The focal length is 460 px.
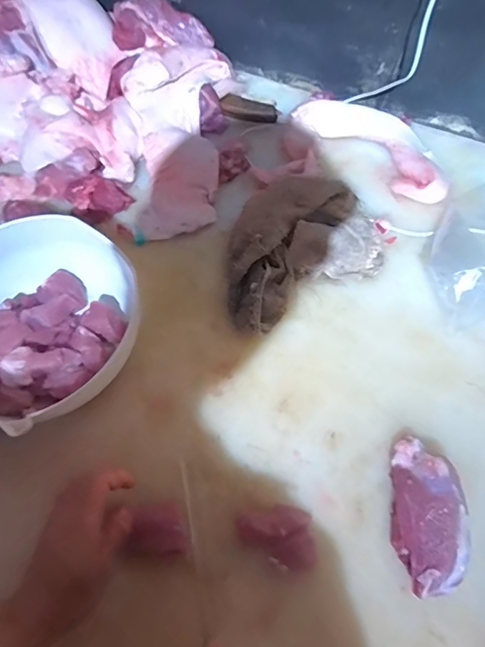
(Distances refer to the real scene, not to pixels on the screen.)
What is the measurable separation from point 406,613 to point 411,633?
0.016 meters

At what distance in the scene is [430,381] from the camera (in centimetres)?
55.7

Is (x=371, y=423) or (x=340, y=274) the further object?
(x=340, y=274)

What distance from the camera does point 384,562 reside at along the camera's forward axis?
47.5cm

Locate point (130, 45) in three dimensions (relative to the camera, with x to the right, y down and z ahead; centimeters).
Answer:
(-15.7, -39.0, 64.7)

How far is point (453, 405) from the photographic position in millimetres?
550

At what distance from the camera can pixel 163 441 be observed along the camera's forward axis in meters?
0.526

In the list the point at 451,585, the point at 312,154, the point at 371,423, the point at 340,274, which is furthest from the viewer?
the point at 312,154

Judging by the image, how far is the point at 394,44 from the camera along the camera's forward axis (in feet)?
2.035

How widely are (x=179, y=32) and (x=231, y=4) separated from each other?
9.7 centimetres

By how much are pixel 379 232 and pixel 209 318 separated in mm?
259

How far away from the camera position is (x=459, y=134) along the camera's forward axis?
0.702 metres

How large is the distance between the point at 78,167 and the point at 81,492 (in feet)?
1.371

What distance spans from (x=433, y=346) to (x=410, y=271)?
0.105m

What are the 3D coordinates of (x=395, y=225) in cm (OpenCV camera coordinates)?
(21.0, -13.5, 63.4)

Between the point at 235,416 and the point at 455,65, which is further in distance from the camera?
the point at 455,65

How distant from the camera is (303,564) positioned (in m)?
0.462

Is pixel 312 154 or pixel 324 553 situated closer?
pixel 324 553

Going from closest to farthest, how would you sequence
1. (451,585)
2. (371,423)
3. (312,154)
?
(451,585), (371,423), (312,154)

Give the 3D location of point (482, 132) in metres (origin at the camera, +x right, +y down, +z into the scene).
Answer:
(0.359, -0.285, 0.689)

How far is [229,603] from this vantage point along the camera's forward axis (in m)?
0.455

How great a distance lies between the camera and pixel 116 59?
25.96 inches

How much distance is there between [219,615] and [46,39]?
74.2 centimetres
